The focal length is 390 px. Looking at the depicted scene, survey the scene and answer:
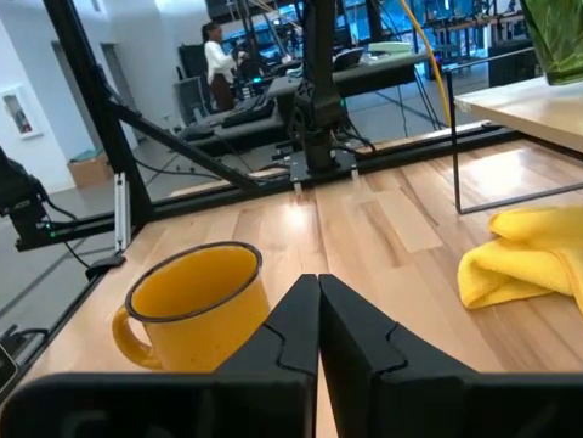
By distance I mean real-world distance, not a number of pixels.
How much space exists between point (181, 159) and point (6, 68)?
5.225m

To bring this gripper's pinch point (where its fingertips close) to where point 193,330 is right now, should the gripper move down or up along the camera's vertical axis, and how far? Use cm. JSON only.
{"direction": "down", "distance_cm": 5.7}

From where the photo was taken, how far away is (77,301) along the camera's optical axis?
0.530m

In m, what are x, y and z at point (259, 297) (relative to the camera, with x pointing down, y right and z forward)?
(0.061, -0.025, 0.303)

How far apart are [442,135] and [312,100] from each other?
28.7 cm

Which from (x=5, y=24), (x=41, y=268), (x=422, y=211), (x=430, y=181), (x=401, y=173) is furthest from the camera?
(x=5, y=24)

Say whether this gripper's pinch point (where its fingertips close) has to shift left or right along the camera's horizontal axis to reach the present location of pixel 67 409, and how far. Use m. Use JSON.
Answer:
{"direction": "left", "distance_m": 0.029}

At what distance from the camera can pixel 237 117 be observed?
1.229 metres

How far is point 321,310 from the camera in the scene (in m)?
0.086

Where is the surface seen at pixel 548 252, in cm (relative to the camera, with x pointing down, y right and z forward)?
(2.9, 22.4, 34.5)

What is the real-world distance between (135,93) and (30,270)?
9.646 ft

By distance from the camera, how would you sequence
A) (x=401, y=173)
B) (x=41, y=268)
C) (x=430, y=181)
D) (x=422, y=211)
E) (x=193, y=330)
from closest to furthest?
(x=193, y=330) → (x=422, y=211) → (x=430, y=181) → (x=401, y=173) → (x=41, y=268)

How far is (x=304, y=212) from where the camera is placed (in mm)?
633

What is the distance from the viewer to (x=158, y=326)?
0.271m

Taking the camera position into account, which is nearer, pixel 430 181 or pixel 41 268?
pixel 430 181

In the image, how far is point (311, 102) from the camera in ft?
2.215

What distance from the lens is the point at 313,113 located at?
2.241 feet

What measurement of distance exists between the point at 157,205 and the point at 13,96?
5271 millimetres

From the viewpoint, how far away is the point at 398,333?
0.071m

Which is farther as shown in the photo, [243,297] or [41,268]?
[41,268]

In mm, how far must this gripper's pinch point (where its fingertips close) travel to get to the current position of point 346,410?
37

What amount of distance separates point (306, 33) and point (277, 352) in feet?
2.093

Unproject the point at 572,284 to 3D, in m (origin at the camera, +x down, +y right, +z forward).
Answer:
(0.053, 0.231, 0.324)

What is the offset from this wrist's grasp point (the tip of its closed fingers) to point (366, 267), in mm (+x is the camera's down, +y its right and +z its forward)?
(35, 76, 339)

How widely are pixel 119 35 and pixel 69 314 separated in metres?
5.390

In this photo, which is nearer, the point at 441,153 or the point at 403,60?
the point at 441,153

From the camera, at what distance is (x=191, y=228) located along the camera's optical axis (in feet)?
2.251
